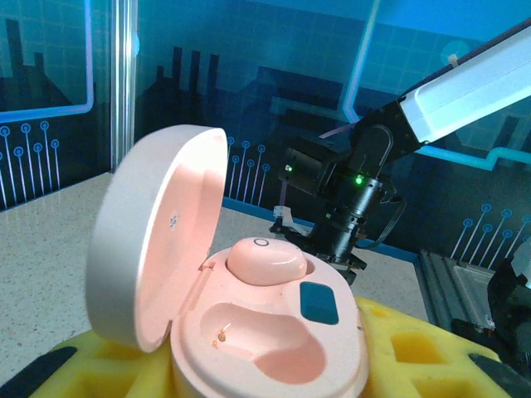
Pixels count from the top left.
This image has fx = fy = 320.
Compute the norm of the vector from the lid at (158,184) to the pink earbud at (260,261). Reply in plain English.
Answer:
roughly 4 centimeters
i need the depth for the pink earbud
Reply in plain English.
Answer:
About 9 centimeters from the camera.
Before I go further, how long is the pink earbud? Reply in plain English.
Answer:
Maybe 2 centimeters.
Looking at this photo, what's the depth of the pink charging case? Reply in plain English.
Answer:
I'd estimate 7 centimeters.
